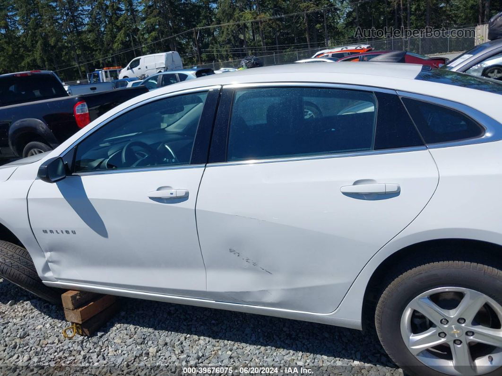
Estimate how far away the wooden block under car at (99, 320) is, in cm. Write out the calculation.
Edge pixels: (80, 332), (119, 307)
True span ~ 34.8 cm
Span in pixels = sqrt((119 - 80)**2 + (332 - 307)**2) = 46 px
Focal length ~ 420 px
Depth = focal length * true span / span in pixels = 420 * 34.8 / 46 = 317.7 cm
